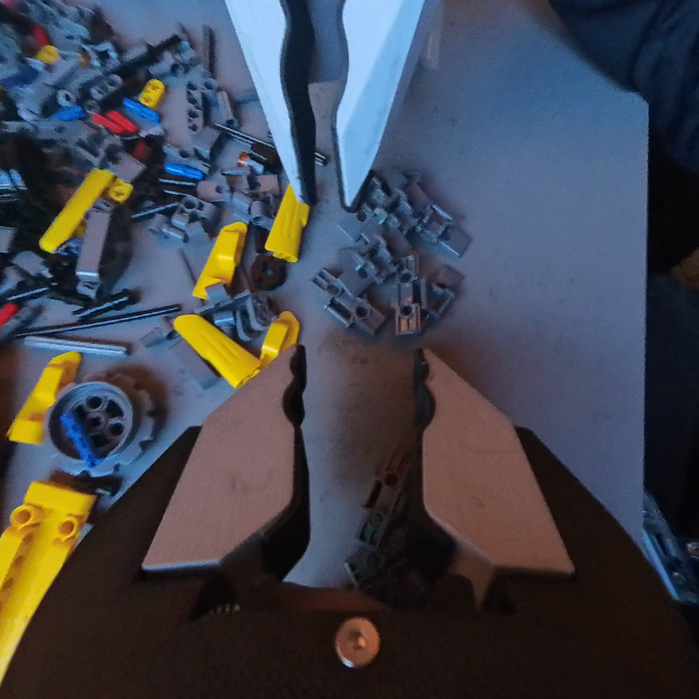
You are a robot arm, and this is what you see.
I'm trying to figure out if pixel (11,25) or pixel (631,437) is closer to the camera. Which?

pixel (631,437)

What depth would a depth sensor at the camera report for pixel (91,452)? Answer in centimetres.

13.0

What is the depth value of the grey table at (540,231)? Answer in centimetres.

19.1

Need the camera-distance difference: pixel (114,11) minus pixel (362,541). Answer in centimetres.

7.7

